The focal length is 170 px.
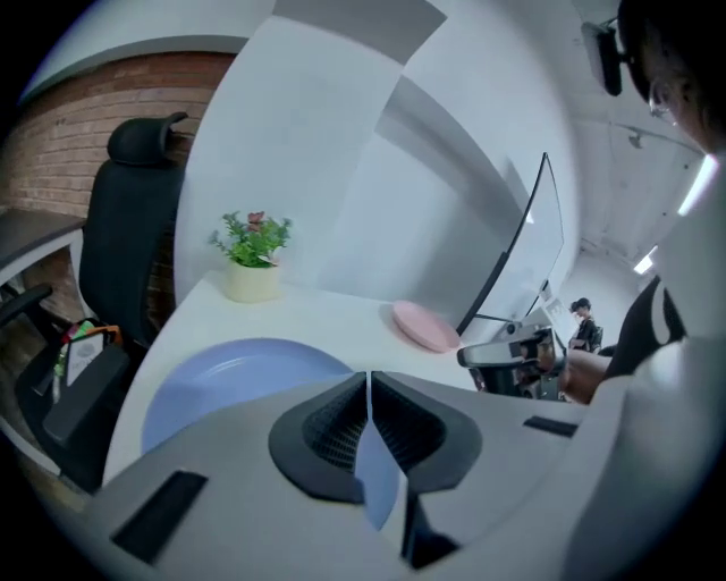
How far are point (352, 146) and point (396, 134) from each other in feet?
1.072

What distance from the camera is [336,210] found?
42.7 centimetres

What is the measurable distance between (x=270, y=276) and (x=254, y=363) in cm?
19.7

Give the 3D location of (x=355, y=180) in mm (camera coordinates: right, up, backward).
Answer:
(-40, 396, -568)

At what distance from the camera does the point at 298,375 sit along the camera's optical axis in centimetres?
21.8

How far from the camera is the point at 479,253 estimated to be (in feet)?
3.356

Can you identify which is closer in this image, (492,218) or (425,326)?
(425,326)

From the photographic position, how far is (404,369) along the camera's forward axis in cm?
34.5

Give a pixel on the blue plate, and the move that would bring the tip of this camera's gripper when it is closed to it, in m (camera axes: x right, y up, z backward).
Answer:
(228,380), offset (-0.176, -0.059, -0.050)

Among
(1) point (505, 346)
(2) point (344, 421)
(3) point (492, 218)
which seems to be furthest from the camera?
(3) point (492, 218)

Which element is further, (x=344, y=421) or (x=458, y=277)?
(x=458, y=277)

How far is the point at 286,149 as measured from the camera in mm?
313

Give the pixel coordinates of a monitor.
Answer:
(532, 250)

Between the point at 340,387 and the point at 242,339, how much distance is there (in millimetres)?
193

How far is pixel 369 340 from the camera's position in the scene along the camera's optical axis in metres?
0.389

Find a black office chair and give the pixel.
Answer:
(131, 228)

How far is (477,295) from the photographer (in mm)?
1255

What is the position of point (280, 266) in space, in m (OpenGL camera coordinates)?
(-0.233, 0.062, -0.434)

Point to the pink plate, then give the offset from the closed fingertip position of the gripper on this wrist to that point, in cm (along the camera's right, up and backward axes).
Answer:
(424, 325), offset (19.7, -7.5, -46.9)

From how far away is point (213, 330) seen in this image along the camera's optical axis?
0.222 meters

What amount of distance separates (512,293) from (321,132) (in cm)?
122.4
